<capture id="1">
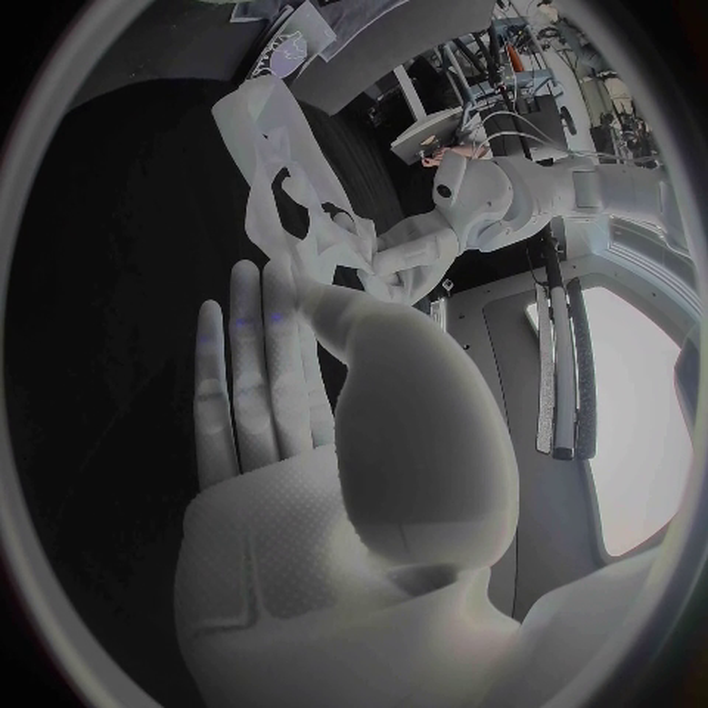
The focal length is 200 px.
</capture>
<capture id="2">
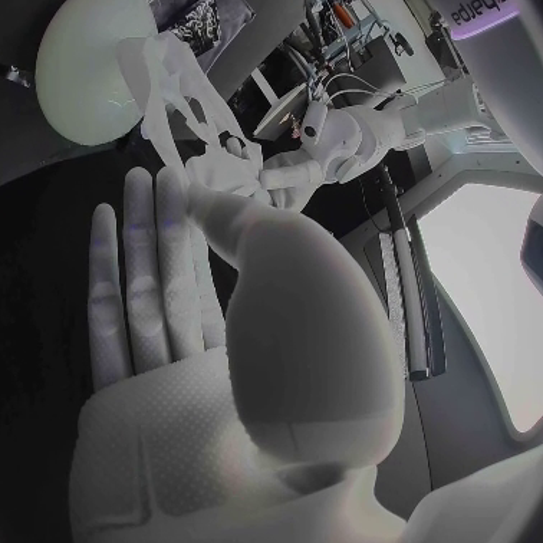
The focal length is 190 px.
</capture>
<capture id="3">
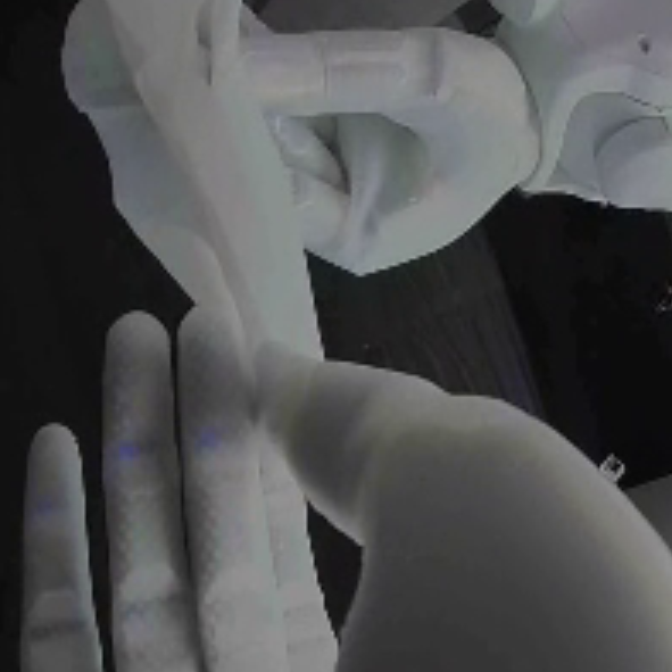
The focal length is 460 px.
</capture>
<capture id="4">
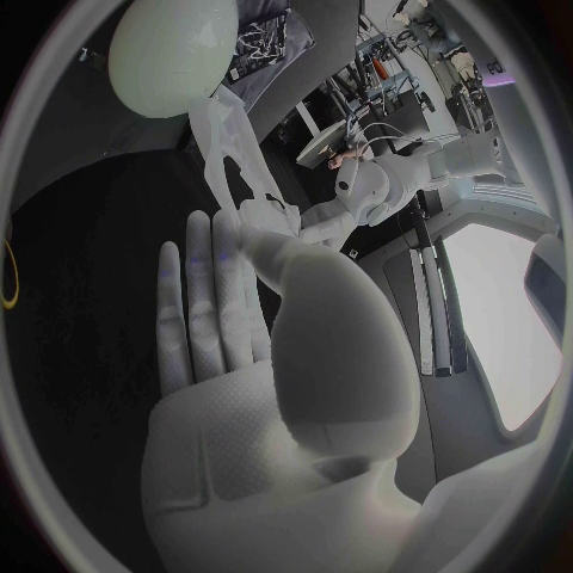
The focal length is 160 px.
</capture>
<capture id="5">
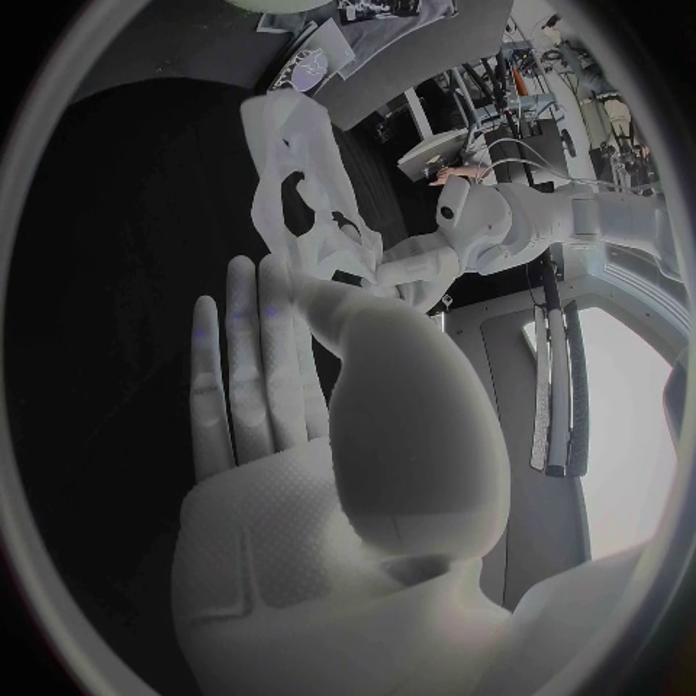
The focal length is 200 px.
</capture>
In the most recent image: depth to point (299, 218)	70 centimeters.
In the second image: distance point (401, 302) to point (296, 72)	170 centimeters.
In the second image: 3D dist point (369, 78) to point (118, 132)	153 centimeters.
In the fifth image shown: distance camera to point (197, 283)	39 centimeters.
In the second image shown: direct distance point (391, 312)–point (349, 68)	137 centimeters.
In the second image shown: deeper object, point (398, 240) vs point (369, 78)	Point (369, 78).
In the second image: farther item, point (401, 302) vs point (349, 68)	Point (349, 68).
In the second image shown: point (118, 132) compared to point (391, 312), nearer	Point (118, 132).
